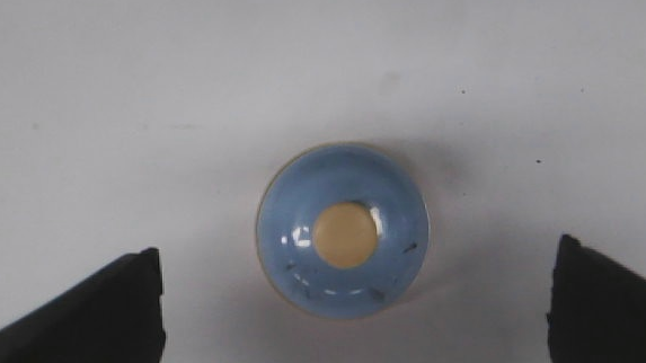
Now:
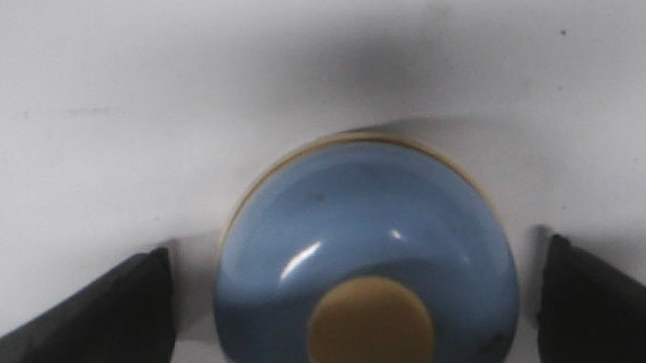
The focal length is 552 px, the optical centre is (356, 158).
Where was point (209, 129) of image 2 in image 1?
[254, 138]
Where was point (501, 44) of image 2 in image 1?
[428, 97]
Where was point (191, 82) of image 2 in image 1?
[245, 111]
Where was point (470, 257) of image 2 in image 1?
[400, 200]
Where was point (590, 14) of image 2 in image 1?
[479, 82]
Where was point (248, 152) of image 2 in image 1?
[276, 153]
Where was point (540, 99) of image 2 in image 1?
[450, 129]
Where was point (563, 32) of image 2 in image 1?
[464, 91]
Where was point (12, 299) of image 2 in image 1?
[126, 236]
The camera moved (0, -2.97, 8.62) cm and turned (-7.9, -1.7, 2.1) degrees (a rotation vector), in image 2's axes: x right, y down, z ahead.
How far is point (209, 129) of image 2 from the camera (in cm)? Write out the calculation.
Same point in image 1: (254, 138)
Lens distortion: small
Corrected for the turn = (254, 138) rotated by (7.9, 1.7, -2.1) degrees = (267, 65)
Shift in y = 65 − 129 = -64 px
Pixels from centre = 65 − 158 = -93 px
Depth = (focal length × move down − pixels from centre × move ahead) ÷ shift = (552 × (-2.97) − (-93) × 8.62) ÷ (-64) = (-1639.44 − (-801.66)) ÷ (-64) = -837.78 ÷ (-64) = 13.1 cm
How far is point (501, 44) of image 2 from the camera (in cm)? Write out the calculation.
Same point in image 1: (428, 97)
Lens distortion: small
Corrected for the turn = (428, 97) rotated by (7.9, 1.7, -2.1) degrees = (443, 15)
Shift in x = 443 − 501 = -58 px
Pixels from centre = 443 − 356 = 87 px
Depth = (focal length × move right − pixels from centre × move ahead) ÷ shift = (552 × 0 − 87 × 8.62) ÷ (-58) = (0 − 749.94) ÷ (-58) = -749.94 ÷ (-58) = 12.9 cm
